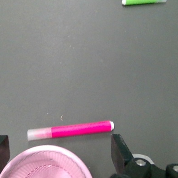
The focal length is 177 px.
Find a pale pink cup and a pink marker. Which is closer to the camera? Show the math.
Pale pink cup: at (45, 168), depth ~ 23.3 cm
Pink marker: at (70, 130), depth ~ 26.9 cm
Comparison: 23.3 < 26.9
Closer: pale pink cup
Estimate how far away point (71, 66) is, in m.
0.344
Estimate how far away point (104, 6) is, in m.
0.455
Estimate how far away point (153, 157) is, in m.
0.263
